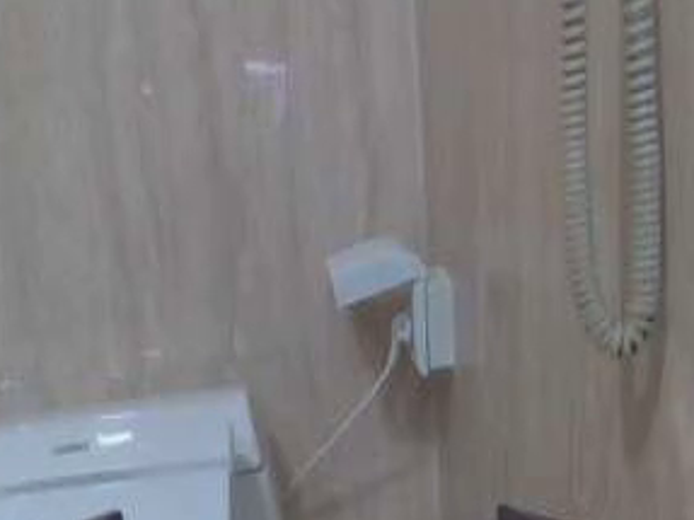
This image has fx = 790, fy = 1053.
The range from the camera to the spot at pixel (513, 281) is 80.2 centimetres.
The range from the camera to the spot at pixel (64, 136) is 109.1 centimetres.
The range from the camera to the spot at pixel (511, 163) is 78.7 centimetres.
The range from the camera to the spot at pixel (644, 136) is 50.2 centimetres.
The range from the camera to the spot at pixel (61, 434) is 91.1 centimetres.
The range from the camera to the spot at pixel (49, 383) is 112.8 centimetres.
